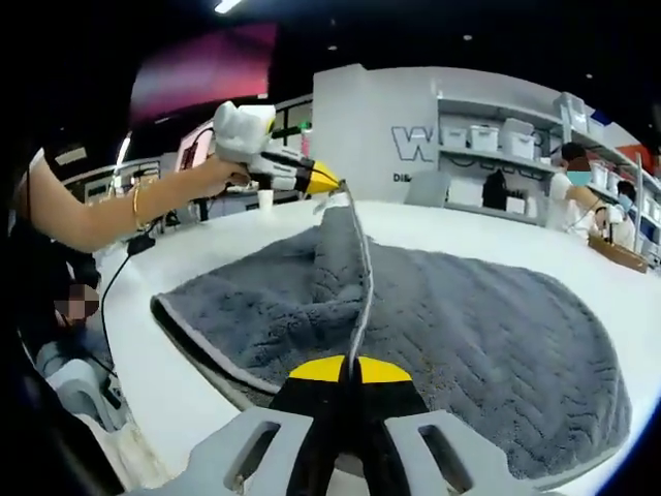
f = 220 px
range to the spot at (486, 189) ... 1892 mm
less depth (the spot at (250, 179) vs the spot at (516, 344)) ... the spot at (516, 344)
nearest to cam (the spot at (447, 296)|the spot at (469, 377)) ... the spot at (469, 377)
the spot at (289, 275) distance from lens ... 247 mm
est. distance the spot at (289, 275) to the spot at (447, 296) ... 177 mm
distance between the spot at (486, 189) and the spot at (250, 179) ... 2407 mm
